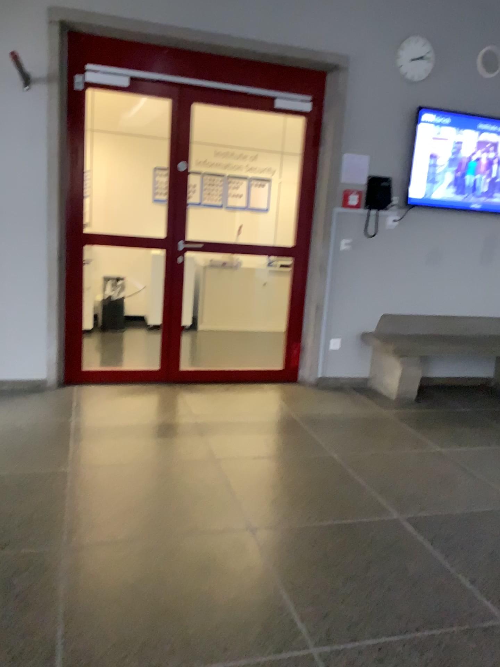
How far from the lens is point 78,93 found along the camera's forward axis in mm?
3668

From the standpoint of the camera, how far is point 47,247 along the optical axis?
3.71m

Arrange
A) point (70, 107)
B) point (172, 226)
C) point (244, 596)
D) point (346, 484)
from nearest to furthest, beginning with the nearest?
point (244, 596), point (346, 484), point (70, 107), point (172, 226)

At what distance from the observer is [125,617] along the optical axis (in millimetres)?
1693

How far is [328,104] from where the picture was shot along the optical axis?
4043 mm

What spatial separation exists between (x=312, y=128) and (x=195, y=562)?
10.6 ft

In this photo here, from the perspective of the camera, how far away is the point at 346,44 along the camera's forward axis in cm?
402

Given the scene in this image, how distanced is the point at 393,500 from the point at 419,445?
78cm

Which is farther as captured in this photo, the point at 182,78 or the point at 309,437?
the point at 182,78

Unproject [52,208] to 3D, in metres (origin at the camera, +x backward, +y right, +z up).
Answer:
(-3.67, -1.31, 0.78)

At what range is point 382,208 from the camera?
4309 mm

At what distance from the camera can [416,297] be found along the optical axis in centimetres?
459

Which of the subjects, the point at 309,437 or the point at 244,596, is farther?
the point at 309,437

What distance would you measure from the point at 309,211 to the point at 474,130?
1467 mm

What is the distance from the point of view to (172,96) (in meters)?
3.85

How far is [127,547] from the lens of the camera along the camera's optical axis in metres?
2.06

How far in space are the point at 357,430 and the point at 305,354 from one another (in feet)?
3.49

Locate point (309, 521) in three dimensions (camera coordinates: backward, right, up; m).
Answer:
(-2.35, 0.26, -0.83)

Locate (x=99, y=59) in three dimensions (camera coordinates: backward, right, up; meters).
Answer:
(-3.66, -1.00, 1.77)

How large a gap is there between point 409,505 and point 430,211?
105 inches

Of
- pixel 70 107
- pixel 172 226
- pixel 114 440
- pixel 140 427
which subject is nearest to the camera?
pixel 114 440

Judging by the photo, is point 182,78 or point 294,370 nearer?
point 182,78

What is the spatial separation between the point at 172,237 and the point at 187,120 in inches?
33.2
